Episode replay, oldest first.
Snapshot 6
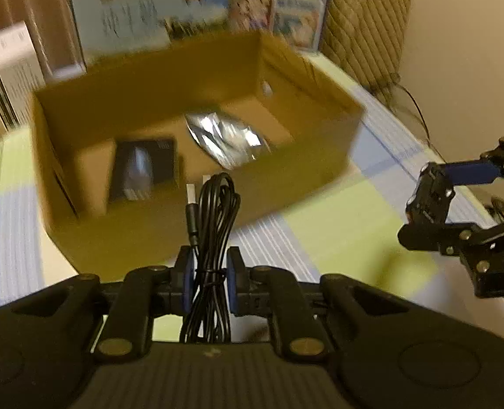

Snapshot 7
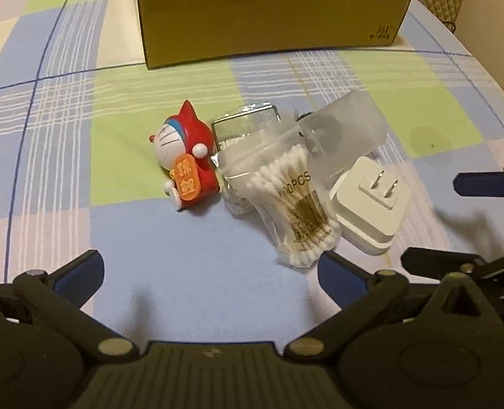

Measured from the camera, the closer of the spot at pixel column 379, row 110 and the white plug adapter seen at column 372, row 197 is the white plug adapter seen at column 372, row 197.
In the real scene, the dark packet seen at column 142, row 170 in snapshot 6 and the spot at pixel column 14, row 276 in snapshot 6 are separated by 20.3 cm, point to point.
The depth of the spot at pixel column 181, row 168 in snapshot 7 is 21.8 cm.
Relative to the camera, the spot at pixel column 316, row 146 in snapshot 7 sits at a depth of 23.1 cm.
